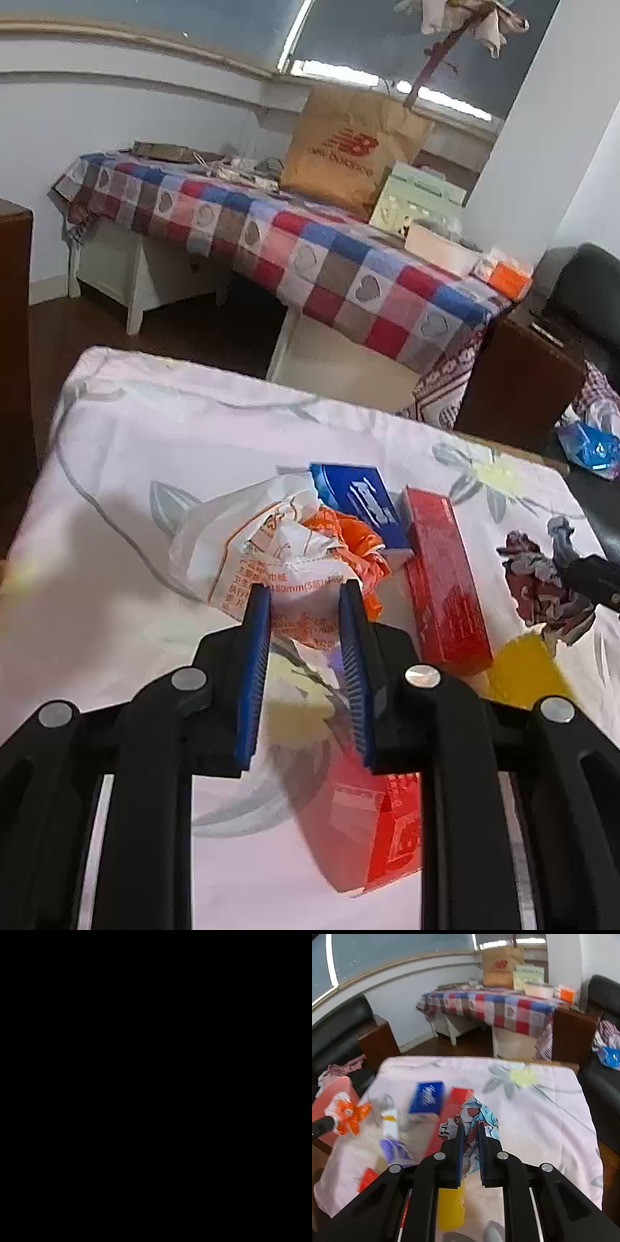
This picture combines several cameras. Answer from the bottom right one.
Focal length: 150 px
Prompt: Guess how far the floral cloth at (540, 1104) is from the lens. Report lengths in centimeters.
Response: 22 cm

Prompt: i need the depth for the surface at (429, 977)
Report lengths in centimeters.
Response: 118 cm

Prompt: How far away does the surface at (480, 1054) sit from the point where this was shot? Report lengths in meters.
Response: 1.23 m

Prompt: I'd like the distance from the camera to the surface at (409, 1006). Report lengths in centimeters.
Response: 125 cm

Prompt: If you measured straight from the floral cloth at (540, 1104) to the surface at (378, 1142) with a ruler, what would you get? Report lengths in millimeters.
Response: 293 mm

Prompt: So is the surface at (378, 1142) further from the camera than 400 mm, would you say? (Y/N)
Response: N

